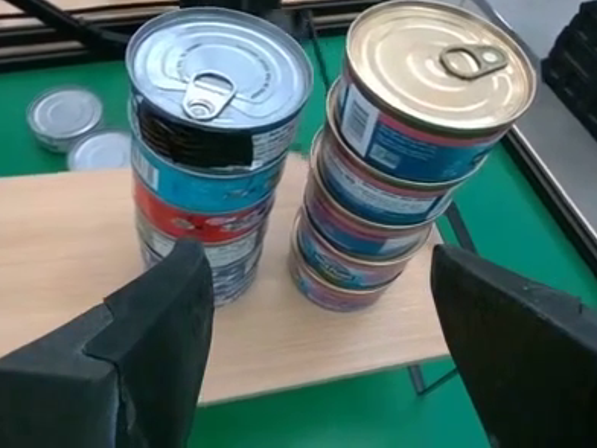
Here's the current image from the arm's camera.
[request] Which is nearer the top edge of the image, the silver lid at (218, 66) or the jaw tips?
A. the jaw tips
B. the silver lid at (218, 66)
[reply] B
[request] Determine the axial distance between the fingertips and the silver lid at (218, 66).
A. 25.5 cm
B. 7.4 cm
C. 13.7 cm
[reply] C
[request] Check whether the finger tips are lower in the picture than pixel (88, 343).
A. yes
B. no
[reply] B
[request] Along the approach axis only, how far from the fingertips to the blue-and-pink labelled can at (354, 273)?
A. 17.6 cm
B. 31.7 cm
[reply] A
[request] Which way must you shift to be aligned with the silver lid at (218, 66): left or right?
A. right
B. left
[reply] B
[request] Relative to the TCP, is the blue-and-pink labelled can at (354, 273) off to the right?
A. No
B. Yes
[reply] B
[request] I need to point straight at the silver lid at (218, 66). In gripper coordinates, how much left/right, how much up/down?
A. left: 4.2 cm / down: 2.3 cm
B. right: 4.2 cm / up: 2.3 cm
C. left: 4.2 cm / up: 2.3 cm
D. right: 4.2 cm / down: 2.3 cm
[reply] C
